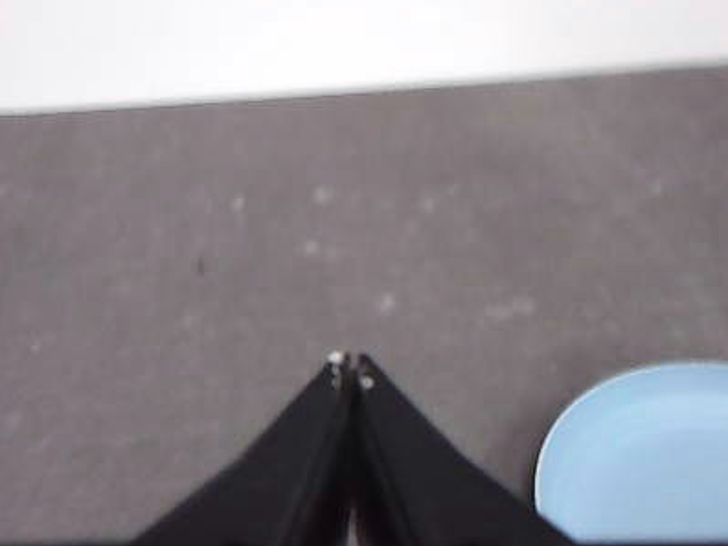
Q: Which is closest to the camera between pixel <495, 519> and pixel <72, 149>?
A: pixel <495, 519>
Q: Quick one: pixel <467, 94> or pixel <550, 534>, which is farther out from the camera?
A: pixel <467, 94>
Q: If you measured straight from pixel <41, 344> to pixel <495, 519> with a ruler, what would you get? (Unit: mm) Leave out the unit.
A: 459
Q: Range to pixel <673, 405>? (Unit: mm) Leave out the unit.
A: 443
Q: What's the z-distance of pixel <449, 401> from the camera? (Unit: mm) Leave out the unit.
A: 459
